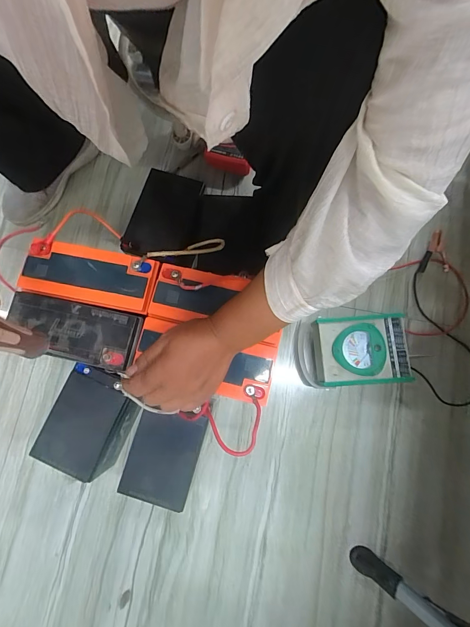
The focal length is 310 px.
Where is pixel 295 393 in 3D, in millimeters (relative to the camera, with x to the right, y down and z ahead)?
(111, 147, 567)

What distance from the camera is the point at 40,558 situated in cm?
52.4

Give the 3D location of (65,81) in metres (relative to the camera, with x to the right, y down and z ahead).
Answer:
(-0.143, -0.196, 0.261)

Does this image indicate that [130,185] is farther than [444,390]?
Yes

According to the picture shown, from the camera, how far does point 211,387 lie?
363 millimetres

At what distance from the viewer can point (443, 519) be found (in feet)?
1.747

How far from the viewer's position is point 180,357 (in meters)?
0.334

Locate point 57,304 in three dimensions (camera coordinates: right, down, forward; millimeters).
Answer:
(-242, -12, 421)

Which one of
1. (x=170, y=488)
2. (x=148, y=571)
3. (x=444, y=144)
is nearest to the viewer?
(x=444, y=144)

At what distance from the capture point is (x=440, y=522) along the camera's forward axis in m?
0.531

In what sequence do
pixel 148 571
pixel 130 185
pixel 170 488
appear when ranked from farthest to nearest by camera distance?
pixel 130 185 > pixel 148 571 > pixel 170 488

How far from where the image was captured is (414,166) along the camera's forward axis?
201 millimetres

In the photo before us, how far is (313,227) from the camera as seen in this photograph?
0.248m

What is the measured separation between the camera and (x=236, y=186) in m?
0.643

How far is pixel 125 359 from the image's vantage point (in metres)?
0.407

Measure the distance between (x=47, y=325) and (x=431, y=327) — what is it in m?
0.647

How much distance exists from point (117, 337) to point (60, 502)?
1.169ft

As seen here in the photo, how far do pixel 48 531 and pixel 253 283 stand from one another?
570 mm

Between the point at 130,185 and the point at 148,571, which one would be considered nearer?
the point at 148,571

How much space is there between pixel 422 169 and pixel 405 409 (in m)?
0.487

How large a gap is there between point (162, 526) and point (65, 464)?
0.673 feet

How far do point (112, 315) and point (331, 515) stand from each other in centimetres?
48.9
